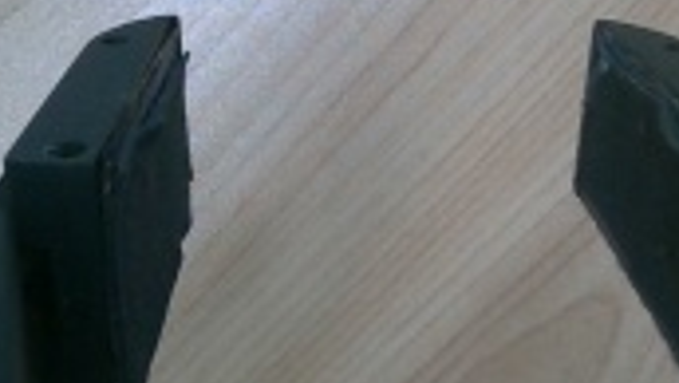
Estimate the camera's range to the spot at (527, 84). Use cm. Roughly is fine.
Answer: It's about 16 cm away.
The spot at (538, 124) and the spot at (211, 116): distance? Use cm. Roughly is fine.
Answer: Looks like 6 cm.
Range to the spot at (211, 116)? Use cm. Roughly is fine.
Answer: The spot at (211, 116) sits about 16 cm away.
Say the depth of the spot at (641, 369). Use cm. Roughly is fine.
Answer: Approximately 16 cm.
Work out how far the spot at (274, 250) is from the camera's viewpoint. Use cm. Roughly is fine.
Answer: Roughly 16 cm.
what is distance of the spot at (538, 124) to the camera
Use cm. Roughly is fine.
Answer: 16 cm, roughly.
